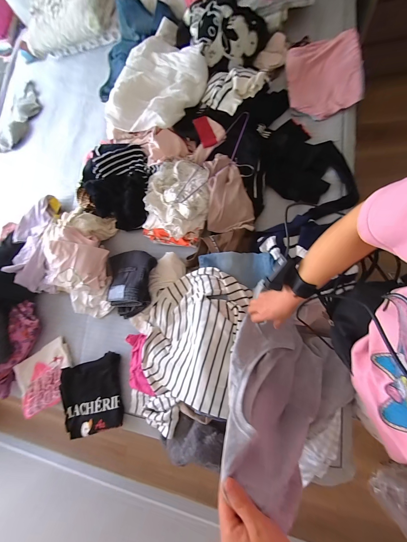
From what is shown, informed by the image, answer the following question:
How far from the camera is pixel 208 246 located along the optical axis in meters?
0.688

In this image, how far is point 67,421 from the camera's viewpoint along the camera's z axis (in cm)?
73.1

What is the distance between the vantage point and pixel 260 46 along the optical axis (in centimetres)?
80.2

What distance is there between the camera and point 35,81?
3.940ft

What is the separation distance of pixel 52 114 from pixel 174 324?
1.265m

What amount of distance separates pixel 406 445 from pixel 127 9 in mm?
1443

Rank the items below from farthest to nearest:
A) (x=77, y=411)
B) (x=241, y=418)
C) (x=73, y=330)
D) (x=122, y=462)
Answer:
(x=122, y=462) → (x=73, y=330) → (x=77, y=411) → (x=241, y=418)

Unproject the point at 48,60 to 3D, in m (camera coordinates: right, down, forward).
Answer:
(-0.841, -1.141, 1.199)

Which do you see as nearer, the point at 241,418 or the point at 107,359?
the point at 241,418

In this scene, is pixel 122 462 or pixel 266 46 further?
pixel 122 462

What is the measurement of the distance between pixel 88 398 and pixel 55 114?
133.6 centimetres

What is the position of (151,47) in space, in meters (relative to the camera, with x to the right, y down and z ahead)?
(-0.192, -0.830, 0.822)

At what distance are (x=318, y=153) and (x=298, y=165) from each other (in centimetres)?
8.2

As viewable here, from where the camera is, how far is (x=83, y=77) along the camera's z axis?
109.9cm

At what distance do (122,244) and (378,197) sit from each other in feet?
2.577

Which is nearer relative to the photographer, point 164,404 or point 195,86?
point 164,404

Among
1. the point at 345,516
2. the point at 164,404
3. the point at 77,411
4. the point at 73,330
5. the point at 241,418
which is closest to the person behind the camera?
the point at 241,418

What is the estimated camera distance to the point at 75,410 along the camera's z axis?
0.740 meters

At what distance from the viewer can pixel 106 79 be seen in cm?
103.3

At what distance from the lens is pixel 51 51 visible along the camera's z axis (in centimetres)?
113.2

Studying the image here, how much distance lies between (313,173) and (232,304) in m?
0.497

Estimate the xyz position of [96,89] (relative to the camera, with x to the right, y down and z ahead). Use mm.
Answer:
(-494, -841, 1027)

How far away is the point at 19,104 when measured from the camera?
114.5 cm
